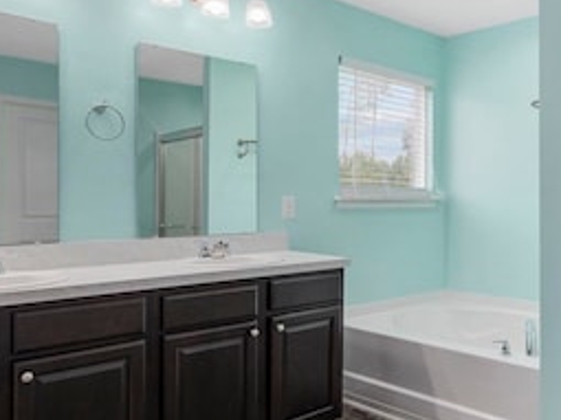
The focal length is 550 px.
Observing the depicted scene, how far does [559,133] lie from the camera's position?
2093 millimetres

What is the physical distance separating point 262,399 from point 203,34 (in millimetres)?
1834

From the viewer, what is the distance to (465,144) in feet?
12.9

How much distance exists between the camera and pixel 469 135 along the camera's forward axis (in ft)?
12.8

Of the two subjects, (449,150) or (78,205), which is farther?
(449,150)

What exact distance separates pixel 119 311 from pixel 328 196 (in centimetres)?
162

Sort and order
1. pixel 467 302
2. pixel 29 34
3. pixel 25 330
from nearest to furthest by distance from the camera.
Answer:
pixel 25 330 → pixel 29 34 → pixel 467 302

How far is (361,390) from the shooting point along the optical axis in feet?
10.5

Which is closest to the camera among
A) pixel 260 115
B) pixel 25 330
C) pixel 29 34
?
pixel 25 330

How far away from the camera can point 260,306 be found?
255 cm

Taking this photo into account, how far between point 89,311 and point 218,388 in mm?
608

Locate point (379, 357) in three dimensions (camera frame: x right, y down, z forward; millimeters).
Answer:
(581, 827, 3076)

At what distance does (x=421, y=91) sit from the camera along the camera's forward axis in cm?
404

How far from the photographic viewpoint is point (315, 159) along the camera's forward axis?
3.48m

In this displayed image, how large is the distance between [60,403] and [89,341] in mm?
206

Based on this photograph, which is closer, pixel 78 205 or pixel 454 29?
pixel 78 205

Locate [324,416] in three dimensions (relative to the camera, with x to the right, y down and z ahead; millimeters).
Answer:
(248, 1006, 2749)

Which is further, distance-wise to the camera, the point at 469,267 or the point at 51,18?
the point at 469,267

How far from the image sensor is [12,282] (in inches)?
89.7

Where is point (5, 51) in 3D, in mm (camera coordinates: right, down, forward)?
(-1012, -632, 2590)

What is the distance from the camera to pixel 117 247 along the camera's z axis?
281 cm

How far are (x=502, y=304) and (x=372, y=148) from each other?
1439mm

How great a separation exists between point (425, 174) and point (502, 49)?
3.54 feet
